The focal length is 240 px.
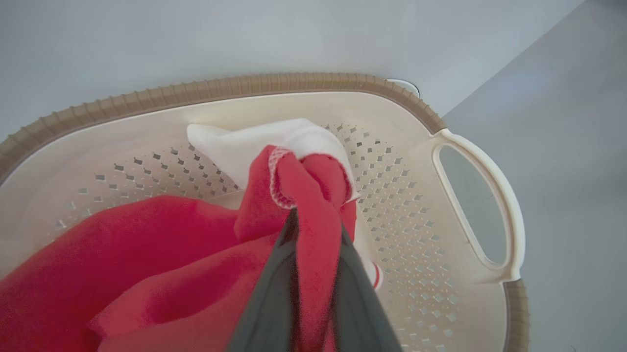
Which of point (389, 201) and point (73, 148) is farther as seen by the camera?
point (389, 201)

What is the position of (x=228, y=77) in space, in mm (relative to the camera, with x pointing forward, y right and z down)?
(181, -65, -84)

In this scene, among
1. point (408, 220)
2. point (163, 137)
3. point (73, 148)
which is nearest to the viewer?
point (73, 148)

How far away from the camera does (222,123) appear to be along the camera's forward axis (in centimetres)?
18.7

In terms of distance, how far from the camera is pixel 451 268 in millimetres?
211

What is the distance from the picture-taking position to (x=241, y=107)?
0.179m

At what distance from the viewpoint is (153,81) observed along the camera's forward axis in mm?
185

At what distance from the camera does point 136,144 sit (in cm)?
16.5

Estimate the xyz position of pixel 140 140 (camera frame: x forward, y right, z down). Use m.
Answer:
(0.164, -0.122, -0.033)

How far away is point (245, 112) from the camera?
18.5 centimetres

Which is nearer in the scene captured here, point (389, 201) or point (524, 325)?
point (524, 325)

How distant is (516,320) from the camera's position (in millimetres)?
164

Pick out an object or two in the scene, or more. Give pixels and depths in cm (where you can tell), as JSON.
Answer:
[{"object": "basket", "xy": [220, 88], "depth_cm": 16.1}, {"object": "clothes", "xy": [313, 195]}]

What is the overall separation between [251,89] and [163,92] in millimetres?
56

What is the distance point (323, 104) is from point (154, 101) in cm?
12.1

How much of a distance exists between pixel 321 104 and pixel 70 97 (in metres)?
0.218

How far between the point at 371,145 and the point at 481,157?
0.329 ft

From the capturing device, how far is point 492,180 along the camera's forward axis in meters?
0.177
